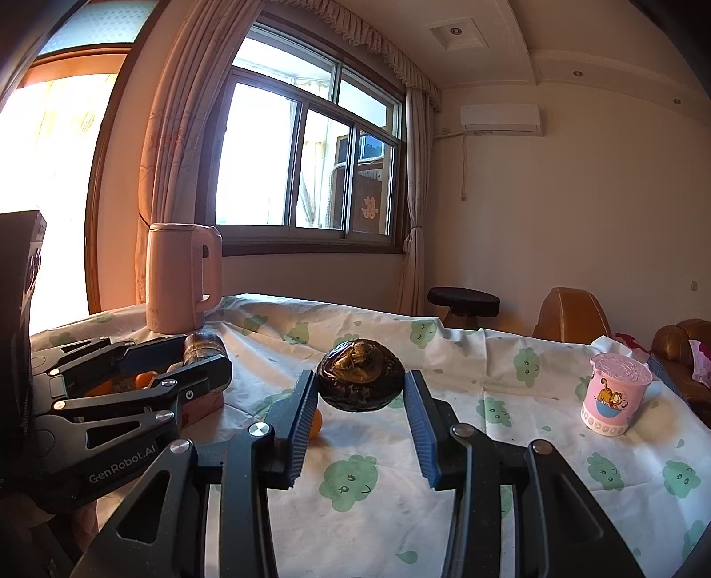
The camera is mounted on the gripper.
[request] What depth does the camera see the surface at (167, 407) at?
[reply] The camera is 0.09 meters from the surface at (167, 407).
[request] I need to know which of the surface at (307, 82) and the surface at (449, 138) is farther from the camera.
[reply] The farther one is the surface at (449, 138).
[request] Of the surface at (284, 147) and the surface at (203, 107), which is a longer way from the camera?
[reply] It would be the surface at (284, 147).
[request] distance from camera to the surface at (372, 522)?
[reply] Maybe 0.15 meters.
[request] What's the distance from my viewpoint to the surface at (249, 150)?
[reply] Looks like 1.25 meters.
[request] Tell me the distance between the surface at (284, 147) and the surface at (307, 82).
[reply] I get 0.59 meters.
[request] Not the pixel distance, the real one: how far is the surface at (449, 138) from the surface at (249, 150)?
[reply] Roughly 1.99 meters.
